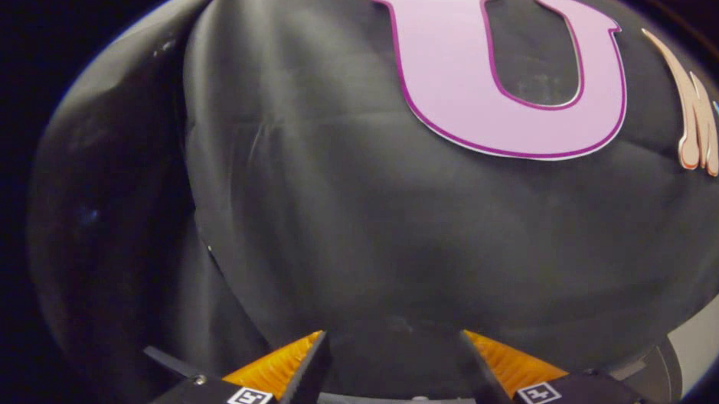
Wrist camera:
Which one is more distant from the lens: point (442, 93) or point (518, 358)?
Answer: point (442, 93)
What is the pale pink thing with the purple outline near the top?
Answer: A cutout letter, likely a U
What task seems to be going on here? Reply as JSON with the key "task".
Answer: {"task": "working at a black-covered display with cutout decorations"}
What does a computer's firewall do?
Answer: Filters network traffic
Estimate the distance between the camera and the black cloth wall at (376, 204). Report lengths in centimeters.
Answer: 32.2 centimetres
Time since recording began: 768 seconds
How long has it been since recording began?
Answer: It has been 768 seconds since recording began.
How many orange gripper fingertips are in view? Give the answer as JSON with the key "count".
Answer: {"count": 2}
